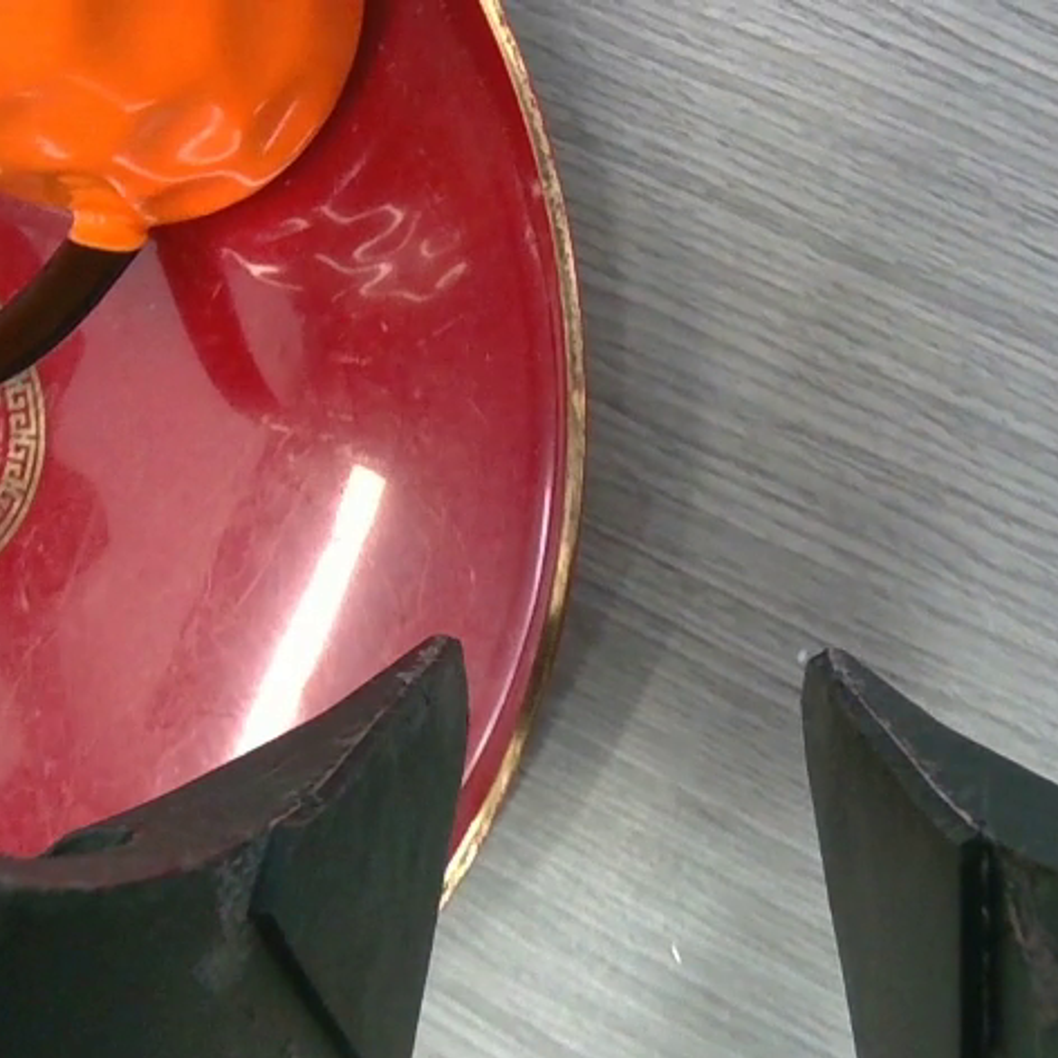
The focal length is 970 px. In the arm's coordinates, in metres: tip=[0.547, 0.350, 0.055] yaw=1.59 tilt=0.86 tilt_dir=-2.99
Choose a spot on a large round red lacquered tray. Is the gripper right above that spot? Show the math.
Large round red lacquered tray: pixel (66, 577)
Where the gripper would land: (658, 643)
Offset right in the image ≈ -0.122 m
Offset up in the image ≈ 0.011 m
Image right, in the arm's axes = (cos(yaw), sin(yaw)) = (cos(1.59), sin(1.59)) = (-0.019, 1.000)
Image up, in the arm's axes = (-sin(yaw), cos(yaw)) = (-1.000, -0.019)
Move = offset right × image right + offset up × image up = -0.122 × (-0.019, 1.000) + 0.011 × (-1.000, -0.019) = (-0.009, -0.122) m
Target = tip + move = (0.547, 0.350) + (-0.009, -0.122) = (0.538, 0.228) m
Distance to move = √((-0.009)² + (-0.122)²) = 0.122 m
Lined up (within 0.02 m)? 0.122 ≥ 0.02, so no
